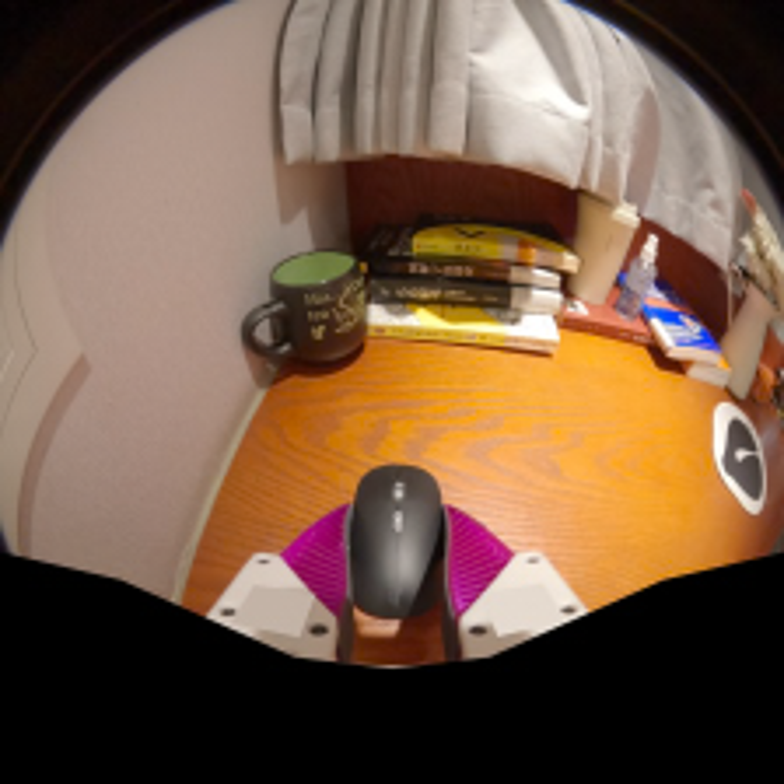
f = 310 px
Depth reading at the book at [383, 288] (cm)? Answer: about 32.9 cm
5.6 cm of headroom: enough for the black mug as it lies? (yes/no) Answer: no
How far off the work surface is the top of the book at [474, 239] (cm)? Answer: about 9.5 cm
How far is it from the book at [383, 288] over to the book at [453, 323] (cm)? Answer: about 8.7 cm
